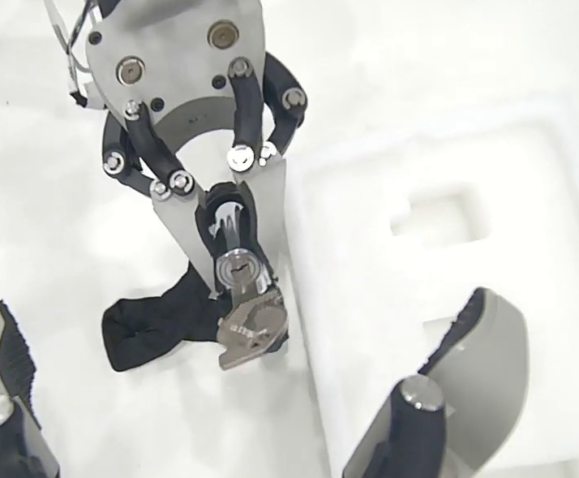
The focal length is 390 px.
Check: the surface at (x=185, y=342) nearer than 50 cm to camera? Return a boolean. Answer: true
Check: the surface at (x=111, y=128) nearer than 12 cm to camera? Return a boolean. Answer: false
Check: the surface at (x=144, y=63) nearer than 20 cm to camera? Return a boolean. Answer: true
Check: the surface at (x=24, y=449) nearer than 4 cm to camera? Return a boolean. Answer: false
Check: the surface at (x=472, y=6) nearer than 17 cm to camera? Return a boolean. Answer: false
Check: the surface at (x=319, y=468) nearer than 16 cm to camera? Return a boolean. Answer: false
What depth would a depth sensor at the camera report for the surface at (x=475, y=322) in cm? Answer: around 9.3 cm
